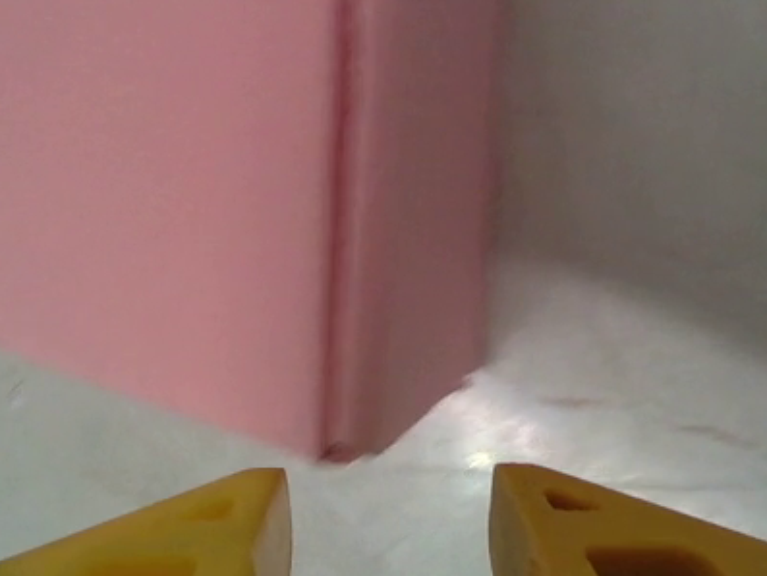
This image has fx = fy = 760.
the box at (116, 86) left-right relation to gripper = left
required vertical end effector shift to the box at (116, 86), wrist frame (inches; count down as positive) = -1.6
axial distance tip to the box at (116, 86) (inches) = 1.8
